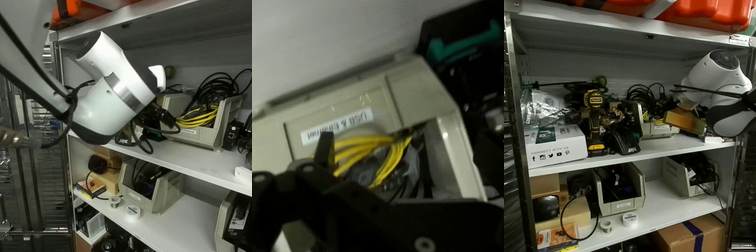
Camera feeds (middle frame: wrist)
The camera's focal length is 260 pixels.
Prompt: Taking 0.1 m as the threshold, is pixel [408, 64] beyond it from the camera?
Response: Yes

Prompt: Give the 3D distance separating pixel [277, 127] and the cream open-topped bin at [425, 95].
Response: Roughly 0.134 m

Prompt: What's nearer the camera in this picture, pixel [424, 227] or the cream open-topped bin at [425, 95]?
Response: Pixel [424, 227]

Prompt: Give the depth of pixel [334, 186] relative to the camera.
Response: Roughly 0.092 m

